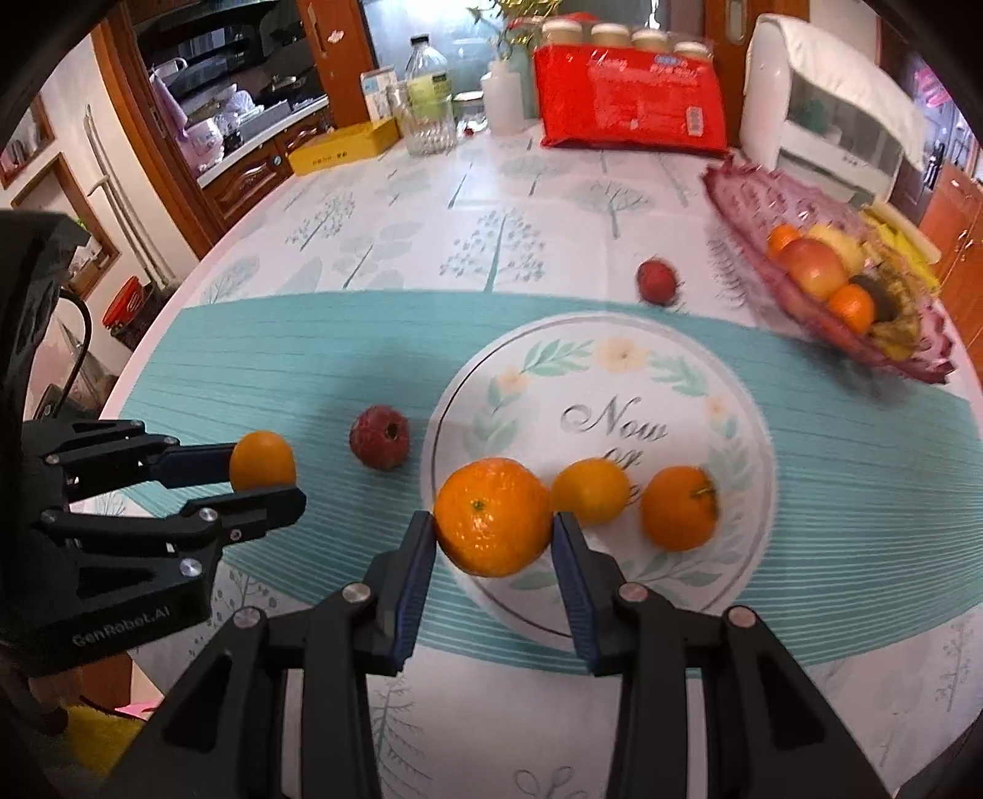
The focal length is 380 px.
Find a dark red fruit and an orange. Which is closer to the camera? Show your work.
Dark red fruit: at (380, 431), depth ≈ 18.3 cm
Orange: at (493, 514), depth ≈ 10.8 cm
Comparison: 10.8 < 18.3
Closer to the camera: orange
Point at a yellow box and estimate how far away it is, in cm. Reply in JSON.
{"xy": [363, 139], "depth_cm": 45.1}
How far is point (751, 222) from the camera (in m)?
0.253
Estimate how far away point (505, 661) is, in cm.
14.8
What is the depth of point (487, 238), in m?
0.300
